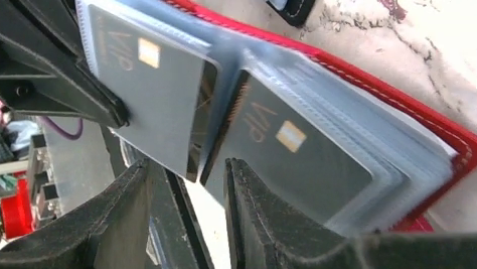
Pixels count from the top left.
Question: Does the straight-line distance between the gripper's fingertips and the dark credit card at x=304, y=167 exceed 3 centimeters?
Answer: yes

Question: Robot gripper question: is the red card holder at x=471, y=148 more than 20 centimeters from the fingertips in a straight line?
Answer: no

